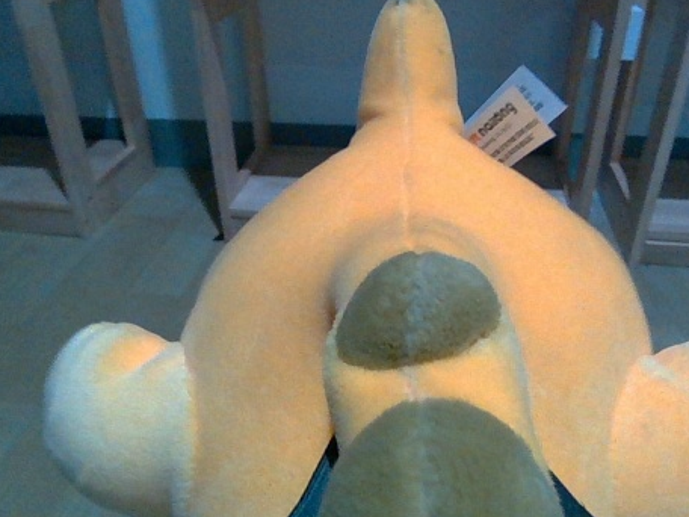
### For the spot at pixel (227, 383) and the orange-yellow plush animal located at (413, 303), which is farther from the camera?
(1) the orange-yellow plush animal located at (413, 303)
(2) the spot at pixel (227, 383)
2

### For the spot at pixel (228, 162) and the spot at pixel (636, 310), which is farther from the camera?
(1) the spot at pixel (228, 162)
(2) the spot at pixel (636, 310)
1

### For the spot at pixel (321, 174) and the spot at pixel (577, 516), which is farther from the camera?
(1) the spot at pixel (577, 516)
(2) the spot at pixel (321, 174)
2

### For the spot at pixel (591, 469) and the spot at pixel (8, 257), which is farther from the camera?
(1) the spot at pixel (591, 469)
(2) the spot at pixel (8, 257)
2

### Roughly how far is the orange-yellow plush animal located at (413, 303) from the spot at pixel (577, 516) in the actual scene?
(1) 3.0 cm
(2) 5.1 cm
1

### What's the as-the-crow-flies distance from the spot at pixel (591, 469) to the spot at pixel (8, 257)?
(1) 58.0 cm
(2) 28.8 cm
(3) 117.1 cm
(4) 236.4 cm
3

